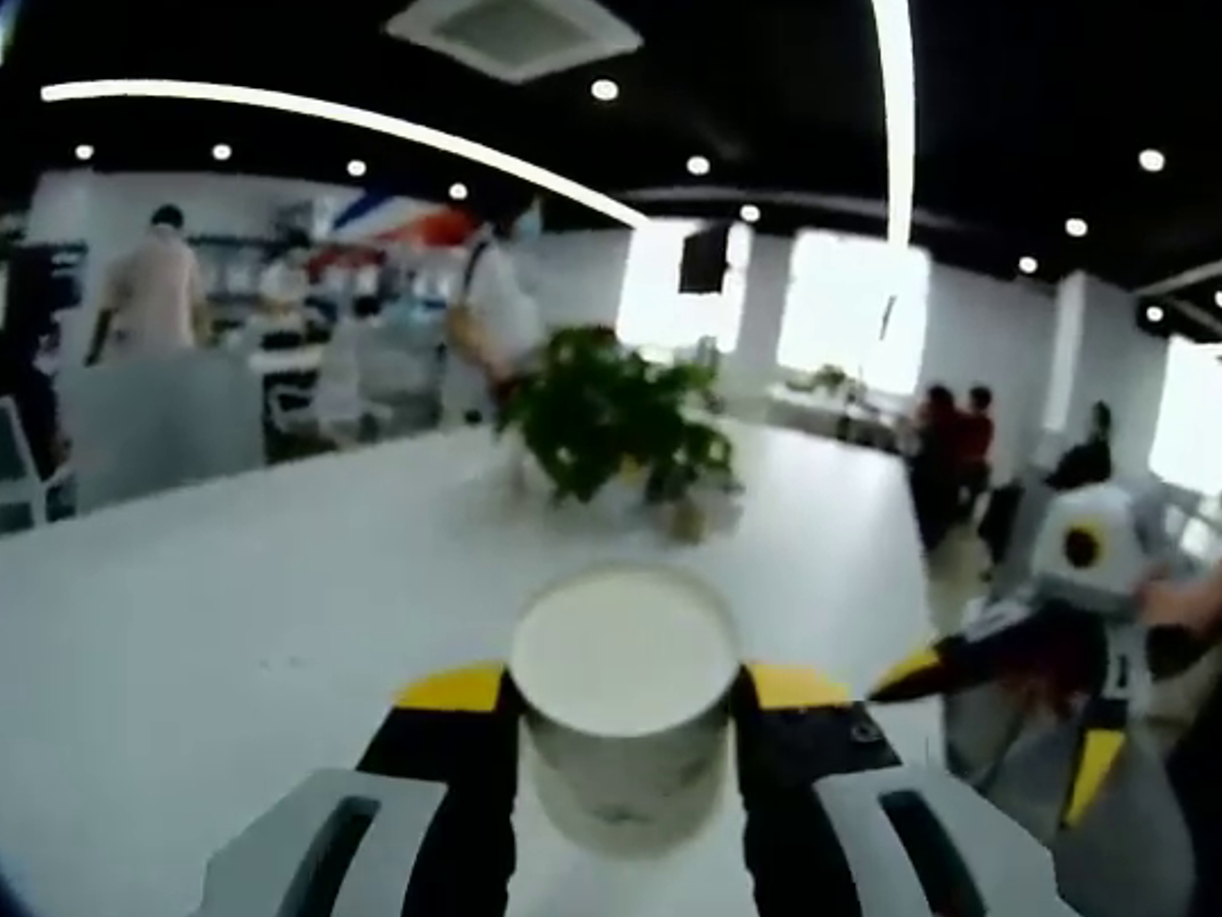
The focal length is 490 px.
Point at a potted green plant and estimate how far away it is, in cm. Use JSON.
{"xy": [615, 424], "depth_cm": 69.4}
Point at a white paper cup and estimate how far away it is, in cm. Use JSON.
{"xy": [626, 651], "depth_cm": 9.9}
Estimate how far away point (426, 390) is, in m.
2.349
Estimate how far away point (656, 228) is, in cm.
506.0
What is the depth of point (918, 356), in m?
4.086
